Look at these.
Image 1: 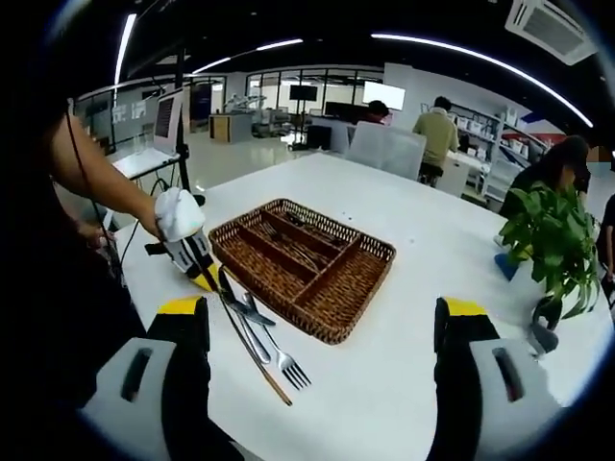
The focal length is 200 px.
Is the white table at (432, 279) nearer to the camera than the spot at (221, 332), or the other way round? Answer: the spot at (221, 332)
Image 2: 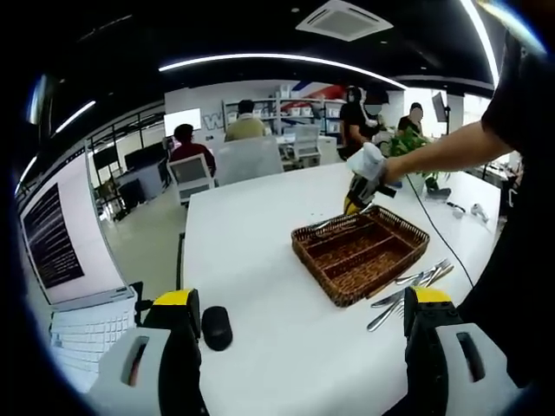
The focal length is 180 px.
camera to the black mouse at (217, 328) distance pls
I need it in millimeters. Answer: about 277 mm
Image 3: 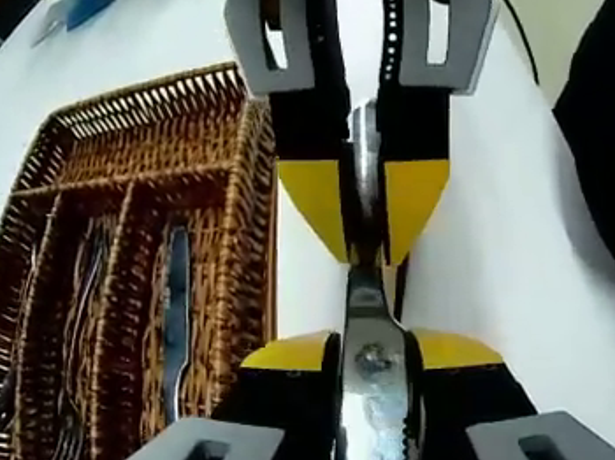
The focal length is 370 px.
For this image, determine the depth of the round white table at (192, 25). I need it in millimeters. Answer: about 411 mm
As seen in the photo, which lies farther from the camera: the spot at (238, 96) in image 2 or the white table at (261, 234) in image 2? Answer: the spot at (238, 96) in image 2
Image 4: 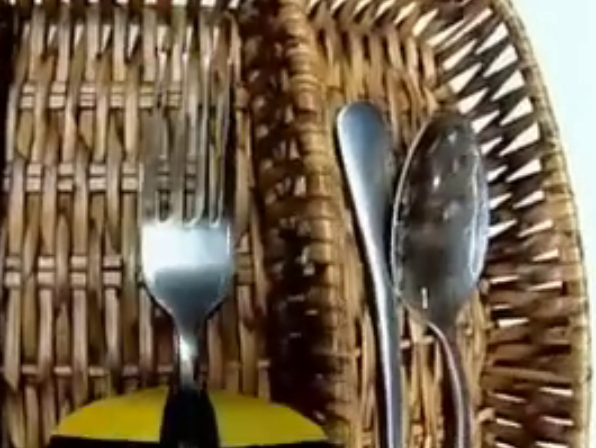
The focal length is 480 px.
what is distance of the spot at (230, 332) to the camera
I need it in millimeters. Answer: about 129 mm
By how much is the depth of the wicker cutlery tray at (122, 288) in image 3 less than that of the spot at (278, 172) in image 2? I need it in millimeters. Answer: 1028 mm
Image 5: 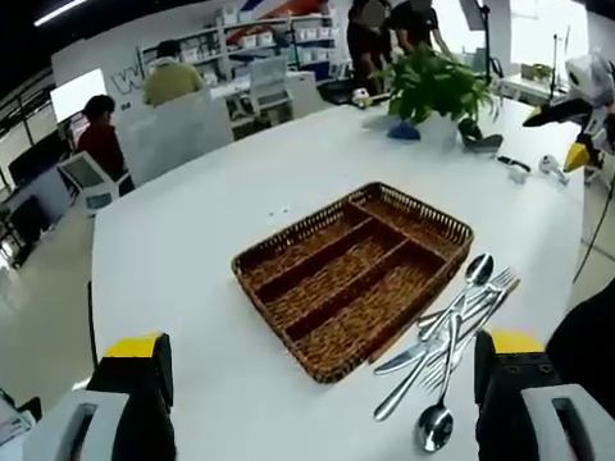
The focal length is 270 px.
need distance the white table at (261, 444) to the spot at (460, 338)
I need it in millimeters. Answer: about 297 mm
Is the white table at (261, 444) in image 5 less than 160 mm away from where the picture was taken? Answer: no
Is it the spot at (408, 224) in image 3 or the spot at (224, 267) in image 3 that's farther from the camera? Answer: the spot at (224, 267) in image 3
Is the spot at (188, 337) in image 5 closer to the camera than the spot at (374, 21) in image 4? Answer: no
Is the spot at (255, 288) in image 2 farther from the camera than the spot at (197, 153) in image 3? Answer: yes
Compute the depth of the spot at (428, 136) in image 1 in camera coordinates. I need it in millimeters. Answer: about 1838 mm
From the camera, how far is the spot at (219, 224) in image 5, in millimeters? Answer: about 609 mm
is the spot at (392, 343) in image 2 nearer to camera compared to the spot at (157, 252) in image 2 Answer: yes
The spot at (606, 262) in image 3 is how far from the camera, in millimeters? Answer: about 183 mm
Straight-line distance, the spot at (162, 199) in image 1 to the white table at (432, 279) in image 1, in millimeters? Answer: about 557 mm
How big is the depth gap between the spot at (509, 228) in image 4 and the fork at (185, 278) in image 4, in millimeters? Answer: about 30 mm
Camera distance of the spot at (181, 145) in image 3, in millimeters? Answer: about 295 mm
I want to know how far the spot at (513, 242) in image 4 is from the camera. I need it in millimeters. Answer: about 150 mm
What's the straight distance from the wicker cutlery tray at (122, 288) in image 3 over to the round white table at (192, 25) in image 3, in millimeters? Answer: about 355 mm
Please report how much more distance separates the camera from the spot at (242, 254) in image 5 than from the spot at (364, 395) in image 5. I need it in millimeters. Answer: about 164 mm
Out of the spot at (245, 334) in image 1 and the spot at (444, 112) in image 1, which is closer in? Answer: the spot at (245, 334) in image 1
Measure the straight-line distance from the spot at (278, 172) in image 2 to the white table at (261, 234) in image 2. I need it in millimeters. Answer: about 750 mm
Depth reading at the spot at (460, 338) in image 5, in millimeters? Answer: about 314 mm
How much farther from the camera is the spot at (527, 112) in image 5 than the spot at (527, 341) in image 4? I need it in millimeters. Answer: 974 mm
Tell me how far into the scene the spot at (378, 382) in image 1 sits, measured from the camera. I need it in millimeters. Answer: about 217 mm
